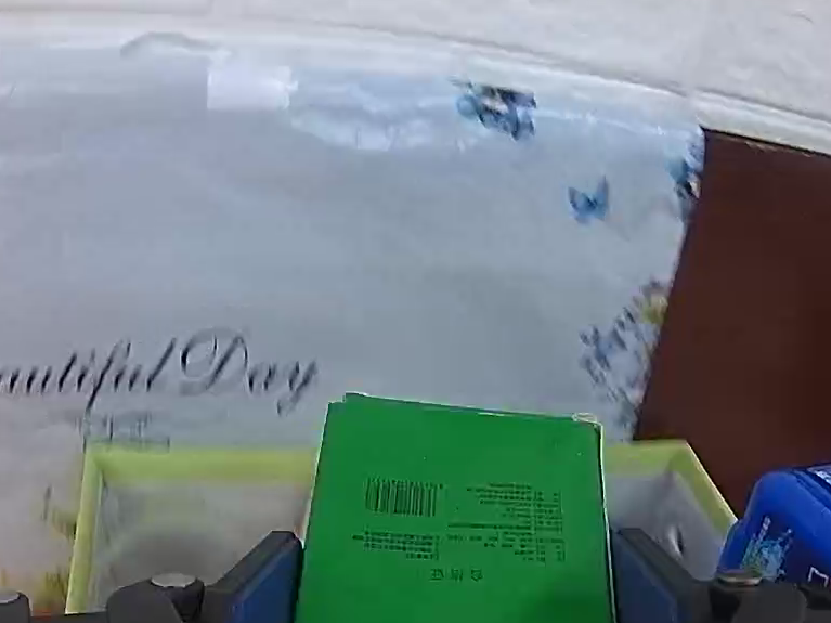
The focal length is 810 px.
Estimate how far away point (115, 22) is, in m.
0.255
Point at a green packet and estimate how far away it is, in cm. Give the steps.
Pixel: (457, 571)
Endpoints: (305, 542), (607, 556)
Apparent span = √((607 − 305)² + (556 − 542)²) = 302 px
True span ≈ 5.5 cm
Depth = focal length × true span ÷ apparent span = 810 × 5.5 ÷ 302 = 14.8 cm
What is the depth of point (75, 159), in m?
0.253
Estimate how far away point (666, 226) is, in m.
0.332
